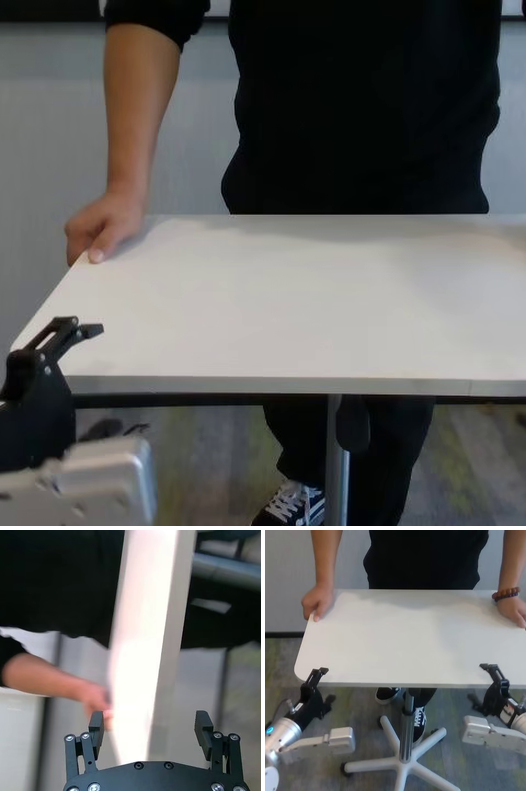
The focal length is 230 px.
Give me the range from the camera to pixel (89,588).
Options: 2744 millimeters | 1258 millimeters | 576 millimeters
576 millimeters
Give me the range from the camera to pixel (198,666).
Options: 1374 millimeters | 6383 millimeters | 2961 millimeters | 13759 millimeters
1374 millimeters
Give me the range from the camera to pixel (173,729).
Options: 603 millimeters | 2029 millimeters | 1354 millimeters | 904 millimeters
1354 millimeters
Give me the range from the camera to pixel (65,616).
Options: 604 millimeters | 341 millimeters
604 millimeters
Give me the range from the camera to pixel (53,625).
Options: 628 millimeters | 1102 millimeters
628 millimeters
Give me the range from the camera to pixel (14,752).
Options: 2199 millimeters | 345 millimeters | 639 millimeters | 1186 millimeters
1186 millimeters
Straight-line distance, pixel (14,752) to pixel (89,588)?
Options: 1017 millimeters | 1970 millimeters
1017 millimeters
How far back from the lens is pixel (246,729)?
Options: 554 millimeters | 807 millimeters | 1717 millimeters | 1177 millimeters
1177 millimeters
